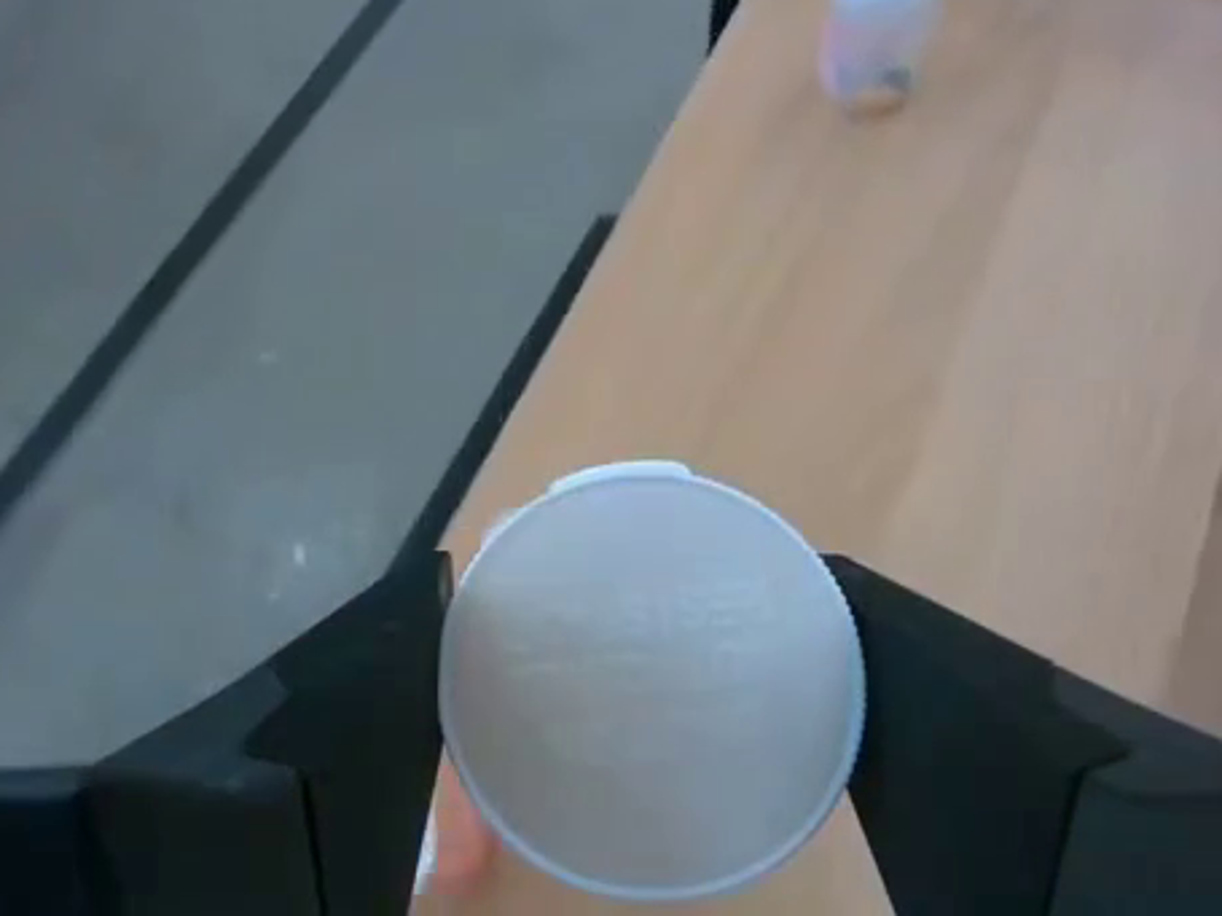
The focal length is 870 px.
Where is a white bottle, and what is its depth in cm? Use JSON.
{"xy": [852, 71], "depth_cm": 29.9}
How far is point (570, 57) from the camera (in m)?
1.657
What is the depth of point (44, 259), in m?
1.685
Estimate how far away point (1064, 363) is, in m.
0.260
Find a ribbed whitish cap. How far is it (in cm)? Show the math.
Position in the image: (648, 678)
Edge pixels: (441, 680), (860, 680)
Size in the image = 860 − 441 = 419 px
True size ≈ 4.3 cm
Depth = focal length × true size ÷ size in the image = 870 × 4.3 ÷ 419 = 8.9 cm
